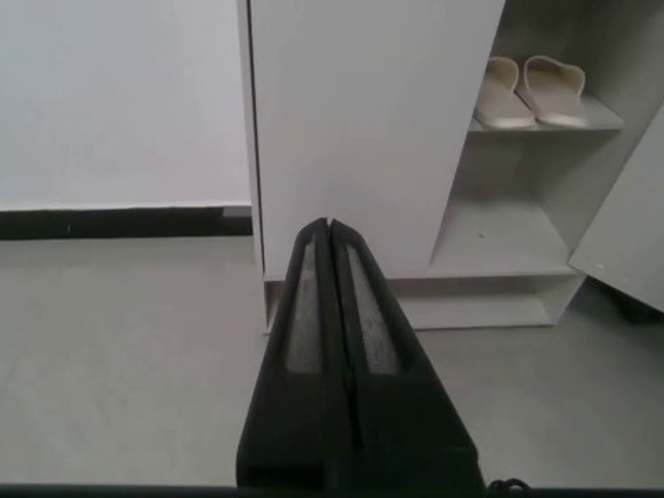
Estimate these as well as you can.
Q: The spot at 44,379 further away than the spot at 404,94? (Y/N)
A: Y.
Q: How far does the camera sit from the spot at 86,432 in centimeters? Tell me briefly.
A: Roughly 60.9 cm from the viewpoint.
Q: depth from camera for the spot at 220,282
(Unit: centimeters) Answer in a sentence.
A: It's roughly 81.5 cm from the lens.
Q: Depth check: which is nearer the camera, the spot at 240,338 or the spot at 410,43? Tell me briefly.
A: The spot at 410,43, by the look of it.
